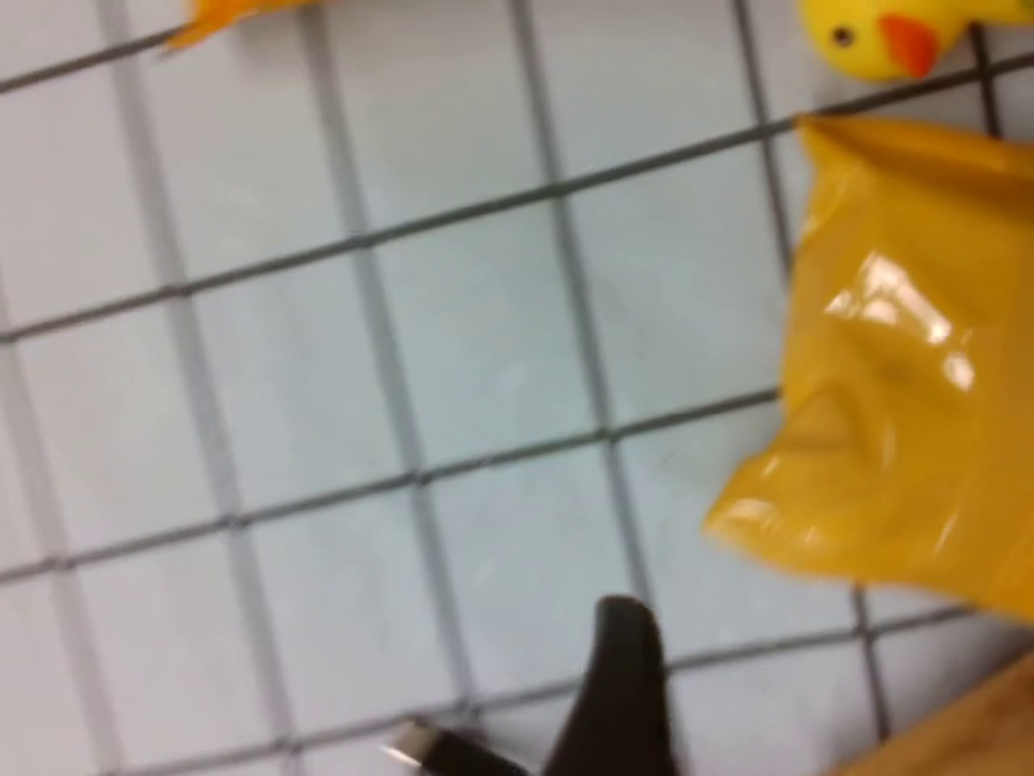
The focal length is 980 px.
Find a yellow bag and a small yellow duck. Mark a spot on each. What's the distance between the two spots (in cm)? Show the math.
Yellow bag: at (905, 421), depth ≈ 17.7 cm
Small yellow duck: at (887, 29), depth ≈ 16.1 cm
Offset in the image plane ≈ 6.5 cm
Depth offset = 17.7 - 16.1 = 1.6 cm
Total distance = √(offset in the image plane² + depth offset²) = √(6.5² + 1.6²) = 6.7 cm
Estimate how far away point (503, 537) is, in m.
0.205
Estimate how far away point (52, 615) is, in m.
0.219
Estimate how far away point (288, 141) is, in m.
0.200
